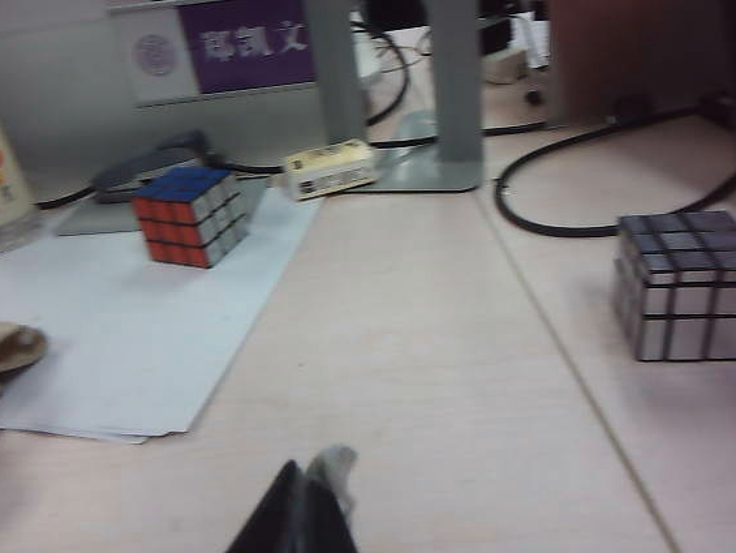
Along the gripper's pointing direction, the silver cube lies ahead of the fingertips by 166 mm.
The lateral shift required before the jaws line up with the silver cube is 161 mm right.
